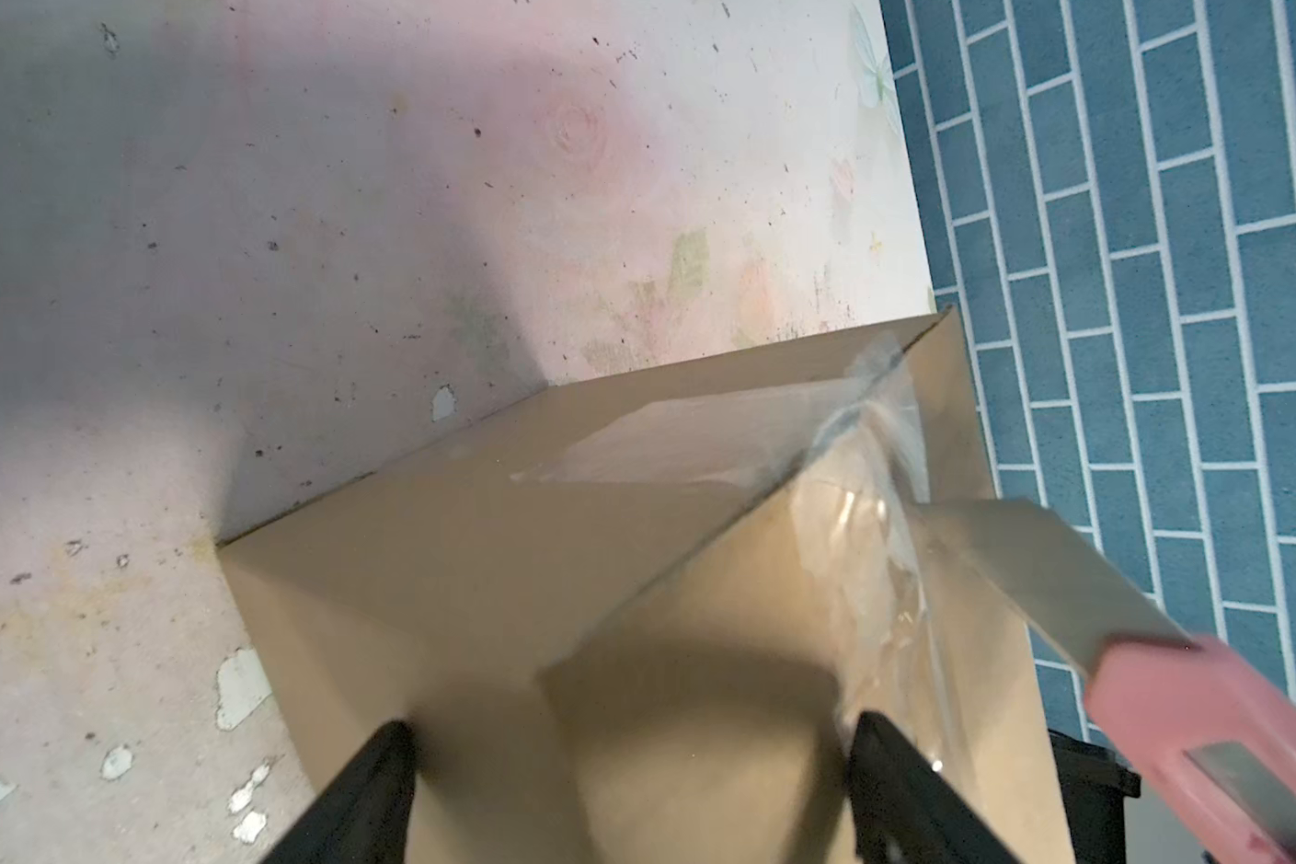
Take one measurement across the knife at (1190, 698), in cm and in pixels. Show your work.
Physical size: about 2.3 cm
Opposite edges: (1132, 765), (1233, 651)
Size in pixels = sqrt((1233 - 1132)^2 + (765 - 651)^2) = 152 px
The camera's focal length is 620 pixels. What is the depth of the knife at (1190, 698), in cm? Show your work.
Distance = focal length * physical size / size in pixels = 620 * 2.3 / 152 = 9.4 cm
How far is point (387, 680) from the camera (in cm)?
10.0
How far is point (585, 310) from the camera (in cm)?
29.2
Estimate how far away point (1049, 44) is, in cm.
56.6
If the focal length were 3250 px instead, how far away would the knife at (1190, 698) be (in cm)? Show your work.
Distance = focal length * physical size / size in pixels = 3250 * 2.3 / 152 = 49.2 cm
